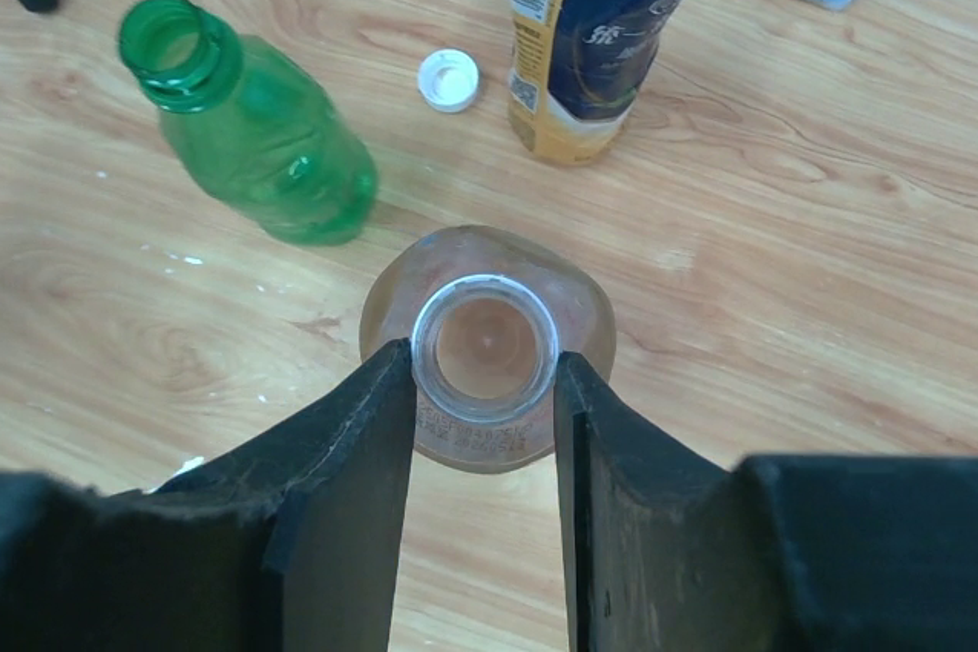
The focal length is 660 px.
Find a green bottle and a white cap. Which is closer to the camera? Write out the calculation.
Green bottle: at (270, 152), depth ≈ 22.2 cm
White cap: at (446, 72), depth ≈ 33.9 cm
Comparison: 22.2 < 33.9
Answer: green bottle
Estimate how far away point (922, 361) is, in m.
0.317
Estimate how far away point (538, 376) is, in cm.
14.9
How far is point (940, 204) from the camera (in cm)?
33.0
